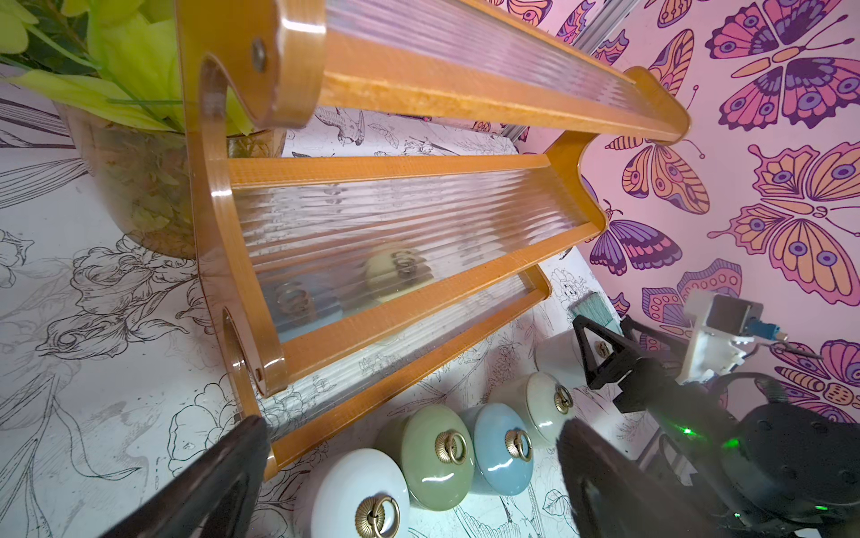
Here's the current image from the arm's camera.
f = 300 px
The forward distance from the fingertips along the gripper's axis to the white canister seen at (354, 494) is 2.4 in.
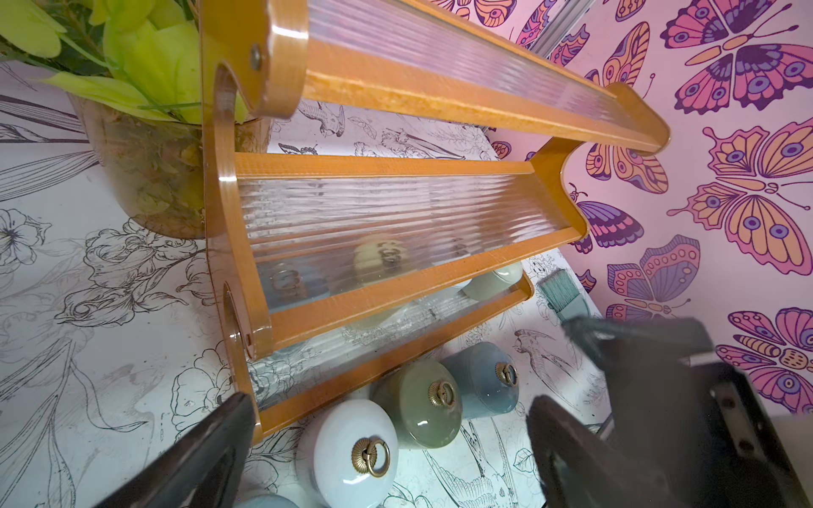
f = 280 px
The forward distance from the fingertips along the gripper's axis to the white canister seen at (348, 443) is 3.0 in.
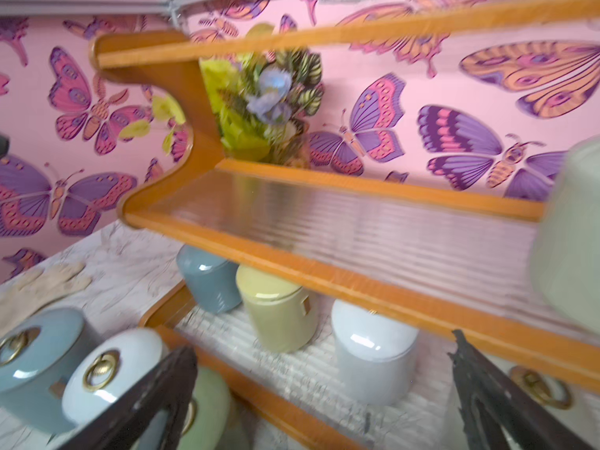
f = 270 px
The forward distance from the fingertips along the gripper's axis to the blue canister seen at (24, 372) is 3.2 in.
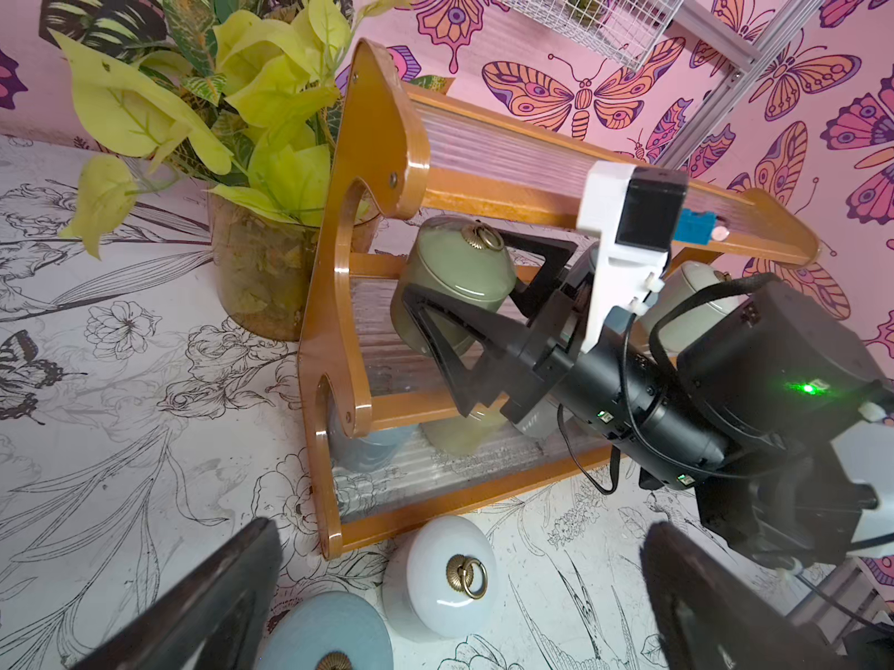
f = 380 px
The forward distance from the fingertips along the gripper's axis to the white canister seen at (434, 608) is 3.4 in.
